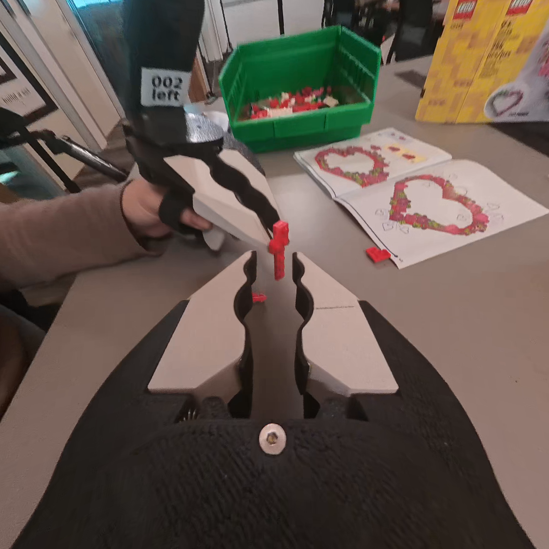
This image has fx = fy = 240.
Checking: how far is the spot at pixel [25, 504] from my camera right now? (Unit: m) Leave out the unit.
0.139

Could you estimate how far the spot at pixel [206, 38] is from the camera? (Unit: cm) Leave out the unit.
406.1

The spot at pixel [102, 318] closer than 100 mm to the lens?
No

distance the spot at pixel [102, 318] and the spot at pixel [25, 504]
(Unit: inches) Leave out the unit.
4.9

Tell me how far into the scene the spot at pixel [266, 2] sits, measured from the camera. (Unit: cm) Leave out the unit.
488.0

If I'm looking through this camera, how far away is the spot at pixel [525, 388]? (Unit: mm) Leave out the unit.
144

